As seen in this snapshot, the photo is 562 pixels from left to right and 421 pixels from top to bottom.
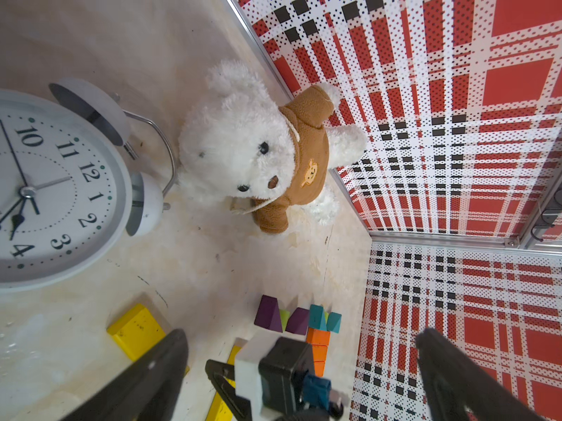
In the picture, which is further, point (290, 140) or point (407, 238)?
point (407, 238)

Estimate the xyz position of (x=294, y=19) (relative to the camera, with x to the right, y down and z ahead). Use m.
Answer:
(0.023, -0.275, 0.360)

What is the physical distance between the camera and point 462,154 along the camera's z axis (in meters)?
0.47

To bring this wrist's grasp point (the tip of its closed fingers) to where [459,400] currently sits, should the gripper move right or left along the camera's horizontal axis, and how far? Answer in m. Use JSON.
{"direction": "right", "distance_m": 0.045}

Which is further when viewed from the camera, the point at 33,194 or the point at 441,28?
the point at 441,28

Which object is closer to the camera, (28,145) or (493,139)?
(28,145)

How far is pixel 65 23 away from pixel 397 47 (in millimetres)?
381

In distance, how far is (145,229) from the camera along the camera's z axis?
0.20 meters

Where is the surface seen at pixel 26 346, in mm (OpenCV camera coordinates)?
(-174, 87, 181)

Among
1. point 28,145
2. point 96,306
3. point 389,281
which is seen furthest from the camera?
point 389,281

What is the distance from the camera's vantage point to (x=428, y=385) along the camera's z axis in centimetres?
8.3

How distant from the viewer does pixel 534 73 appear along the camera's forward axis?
298mm

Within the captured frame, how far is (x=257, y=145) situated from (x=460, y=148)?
0.46 m

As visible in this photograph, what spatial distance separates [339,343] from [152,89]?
0.65m

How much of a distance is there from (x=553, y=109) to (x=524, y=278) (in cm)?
54.7

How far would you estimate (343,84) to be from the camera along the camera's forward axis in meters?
0.43

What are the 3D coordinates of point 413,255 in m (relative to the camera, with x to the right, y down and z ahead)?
(0.486, 0.155, 0.823)

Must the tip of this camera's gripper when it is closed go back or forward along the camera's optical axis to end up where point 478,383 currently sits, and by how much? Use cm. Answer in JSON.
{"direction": "back", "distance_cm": 3.4}

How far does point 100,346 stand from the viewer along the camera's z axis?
8.43 inches

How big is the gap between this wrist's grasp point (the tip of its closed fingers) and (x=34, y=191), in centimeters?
17.0

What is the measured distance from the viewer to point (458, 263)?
742 millimetres

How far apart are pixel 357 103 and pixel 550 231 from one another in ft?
2.11

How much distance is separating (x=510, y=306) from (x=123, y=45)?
98.7cm

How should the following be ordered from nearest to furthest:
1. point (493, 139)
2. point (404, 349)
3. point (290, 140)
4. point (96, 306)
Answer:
point (96, 306)
point (290, 140)
point (493, 139)
point (404, 349)

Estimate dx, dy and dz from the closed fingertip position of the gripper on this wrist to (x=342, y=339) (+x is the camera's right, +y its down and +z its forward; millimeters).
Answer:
(164, 284, 548)

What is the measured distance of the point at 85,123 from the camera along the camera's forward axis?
0.16m

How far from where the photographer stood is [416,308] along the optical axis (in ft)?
2.48
